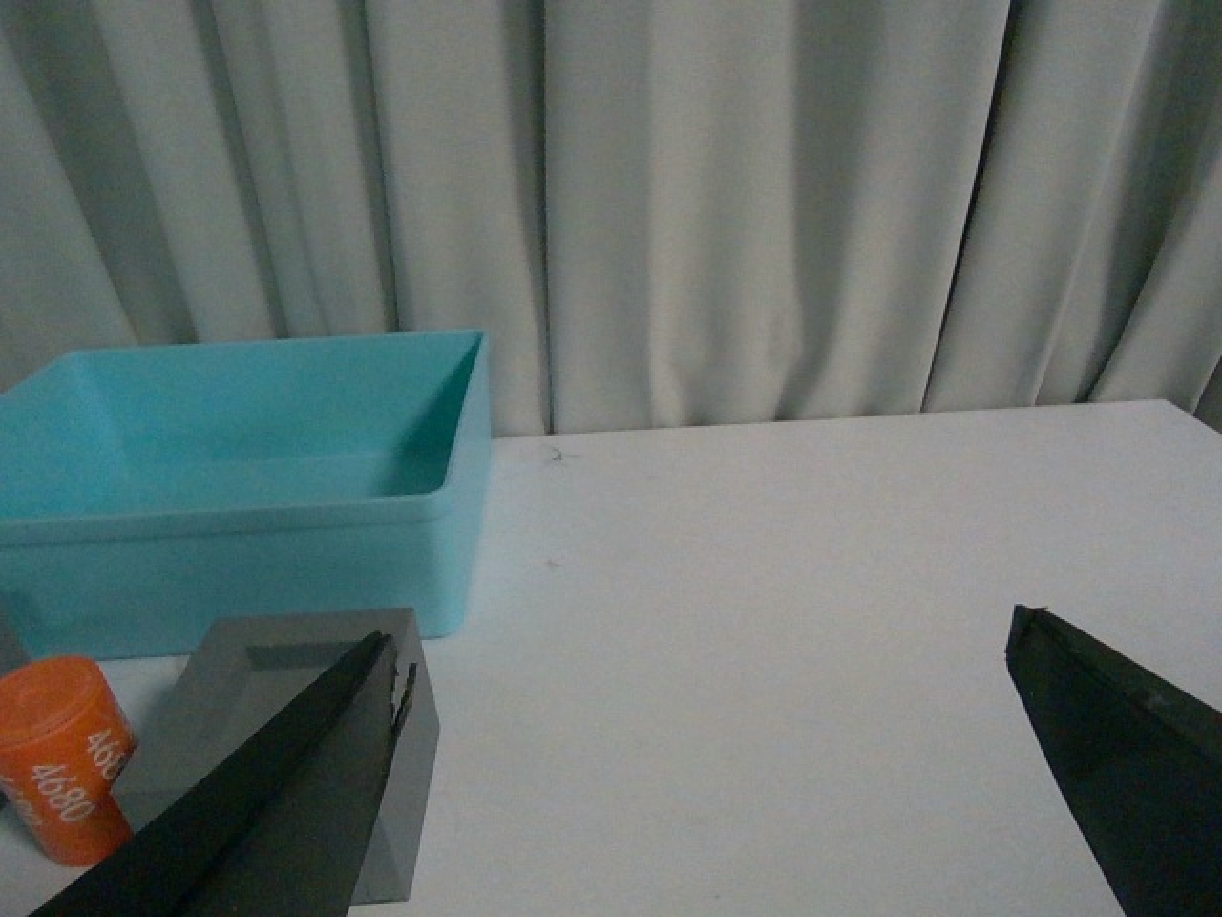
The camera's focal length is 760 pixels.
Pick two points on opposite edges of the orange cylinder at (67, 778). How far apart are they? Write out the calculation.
Actual span ≈ 9.2 cm
Edge pixels: (67, 656), (67, 864)
Span in pixels = 864 - 656 = 208 px
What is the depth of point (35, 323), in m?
0.566
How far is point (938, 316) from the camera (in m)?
0.599
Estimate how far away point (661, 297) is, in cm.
57.7
